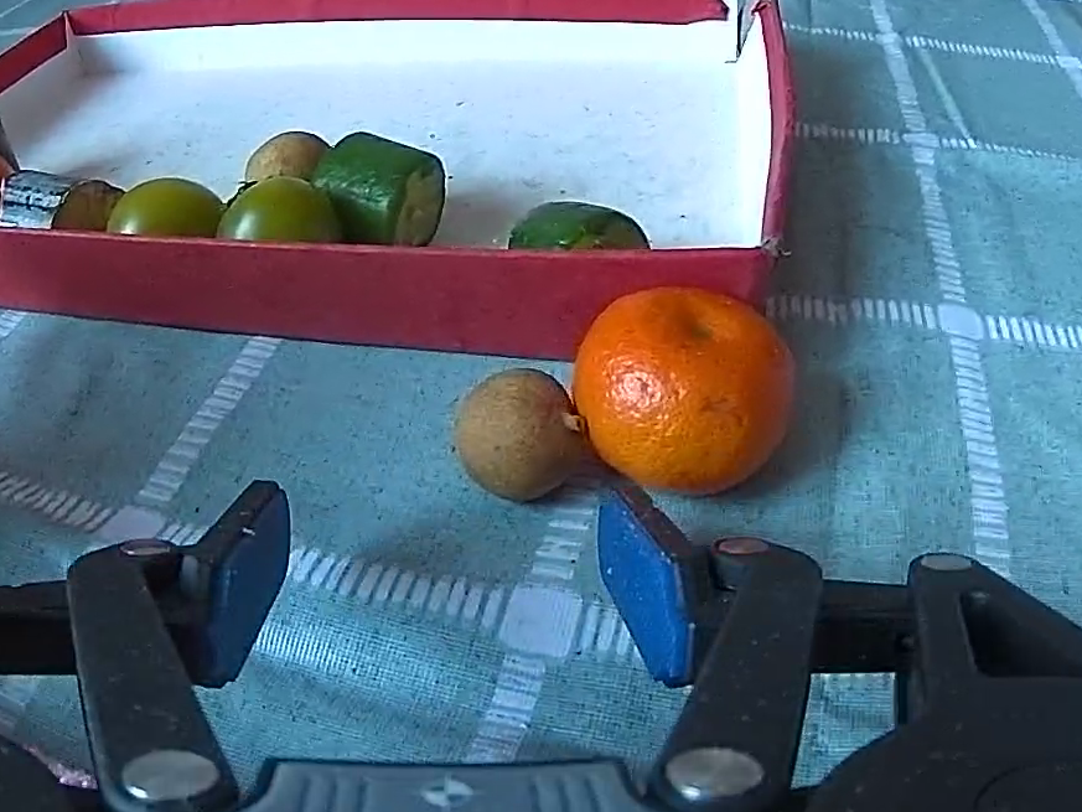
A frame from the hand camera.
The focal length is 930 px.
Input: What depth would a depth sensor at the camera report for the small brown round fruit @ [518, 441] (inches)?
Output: 6.8 inches
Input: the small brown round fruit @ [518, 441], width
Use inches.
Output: 0.9 inches
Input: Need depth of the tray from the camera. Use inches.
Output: 13.0 inches
